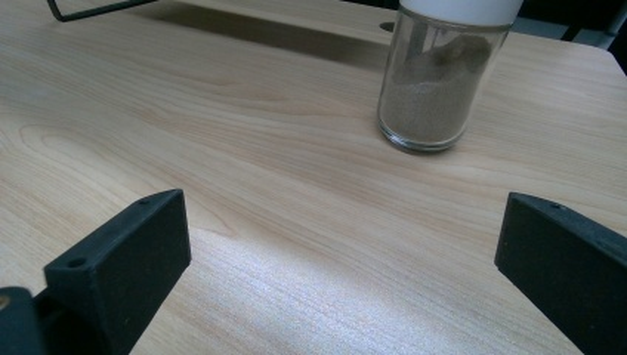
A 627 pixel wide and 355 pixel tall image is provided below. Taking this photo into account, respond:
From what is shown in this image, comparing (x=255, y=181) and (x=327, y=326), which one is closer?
(x=327, y=326)

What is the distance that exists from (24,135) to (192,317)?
6.84 inches

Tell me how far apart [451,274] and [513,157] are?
0.373 ft

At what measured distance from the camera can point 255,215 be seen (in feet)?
0.516

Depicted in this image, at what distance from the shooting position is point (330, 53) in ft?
1.072

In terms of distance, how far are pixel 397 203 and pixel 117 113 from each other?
196 millimetres

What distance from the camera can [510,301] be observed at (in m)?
0.130

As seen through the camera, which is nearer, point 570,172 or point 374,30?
point 570,172

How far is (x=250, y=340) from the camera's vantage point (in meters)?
0.112

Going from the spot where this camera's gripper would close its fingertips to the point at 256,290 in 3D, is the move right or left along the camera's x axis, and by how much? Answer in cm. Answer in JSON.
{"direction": "left", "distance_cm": 3.1}

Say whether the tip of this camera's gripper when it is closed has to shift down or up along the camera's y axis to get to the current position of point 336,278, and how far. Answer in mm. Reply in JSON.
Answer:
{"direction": "down", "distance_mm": 35}

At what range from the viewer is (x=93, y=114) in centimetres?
21.9

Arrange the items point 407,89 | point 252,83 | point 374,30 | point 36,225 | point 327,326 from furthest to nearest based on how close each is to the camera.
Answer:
1. point 374,30
2. point 252,83
3. point 407,89
4. point 36,225
5. point 327,326

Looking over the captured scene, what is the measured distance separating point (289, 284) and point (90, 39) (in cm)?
34.0

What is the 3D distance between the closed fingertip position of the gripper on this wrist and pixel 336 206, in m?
0.054

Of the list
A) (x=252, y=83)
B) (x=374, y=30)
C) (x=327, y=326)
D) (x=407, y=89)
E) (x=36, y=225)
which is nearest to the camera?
(x=327, y=326)

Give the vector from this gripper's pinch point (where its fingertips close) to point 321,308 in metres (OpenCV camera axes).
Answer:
(-0.006, 0.044, 0.011)

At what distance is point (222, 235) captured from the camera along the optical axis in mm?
146

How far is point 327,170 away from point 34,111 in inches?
8.05

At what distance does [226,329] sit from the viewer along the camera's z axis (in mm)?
115

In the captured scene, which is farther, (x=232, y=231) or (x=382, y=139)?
(x=382, y=139)

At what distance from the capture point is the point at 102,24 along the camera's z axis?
35.7cm

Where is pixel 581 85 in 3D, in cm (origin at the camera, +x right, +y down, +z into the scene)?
(25.9, -8.9, 30.8)

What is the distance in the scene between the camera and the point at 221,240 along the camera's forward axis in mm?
144

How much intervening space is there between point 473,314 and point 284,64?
0.254 meters

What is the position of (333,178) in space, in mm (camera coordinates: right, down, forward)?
(12, 1, 182)

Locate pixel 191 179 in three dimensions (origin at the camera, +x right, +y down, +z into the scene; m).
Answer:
(-0.066, 0.001, 0.174)
